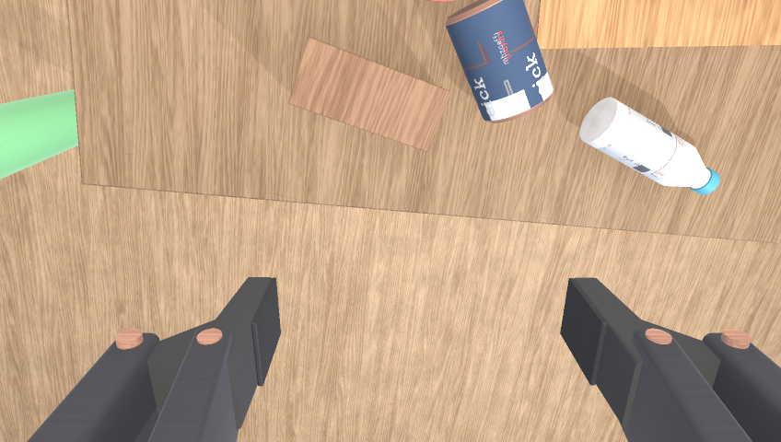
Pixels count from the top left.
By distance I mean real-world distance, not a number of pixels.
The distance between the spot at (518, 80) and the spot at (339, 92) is 16.8 cm.
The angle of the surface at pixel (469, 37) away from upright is 42 degrees.
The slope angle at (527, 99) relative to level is 1 degree.
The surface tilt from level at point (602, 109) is 90 degrees.
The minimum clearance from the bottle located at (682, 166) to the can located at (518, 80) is 7.2 cm.
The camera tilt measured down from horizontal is 68 degrees.
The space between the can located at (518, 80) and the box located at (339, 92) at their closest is 2.5 cm.
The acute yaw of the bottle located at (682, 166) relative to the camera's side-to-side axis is 27 degrees.
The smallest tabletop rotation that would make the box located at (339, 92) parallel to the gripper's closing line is 20 degrees.
